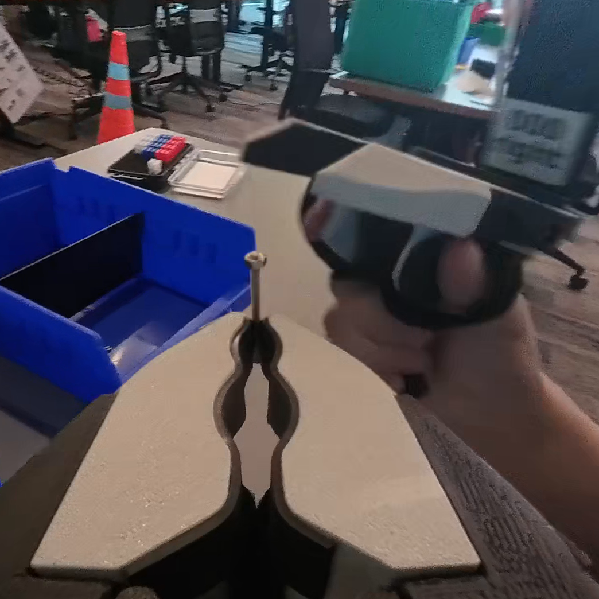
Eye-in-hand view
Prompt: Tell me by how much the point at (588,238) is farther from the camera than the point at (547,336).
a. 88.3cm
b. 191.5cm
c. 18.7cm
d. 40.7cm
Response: a.

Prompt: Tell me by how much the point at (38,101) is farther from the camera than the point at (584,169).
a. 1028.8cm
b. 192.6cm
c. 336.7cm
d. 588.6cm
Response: c.

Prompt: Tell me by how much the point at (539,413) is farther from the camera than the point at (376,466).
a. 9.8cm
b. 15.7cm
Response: b.

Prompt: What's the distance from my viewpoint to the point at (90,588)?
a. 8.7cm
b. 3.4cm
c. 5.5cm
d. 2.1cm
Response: c.

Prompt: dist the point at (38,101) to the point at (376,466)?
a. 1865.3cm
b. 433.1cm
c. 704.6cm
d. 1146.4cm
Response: b.

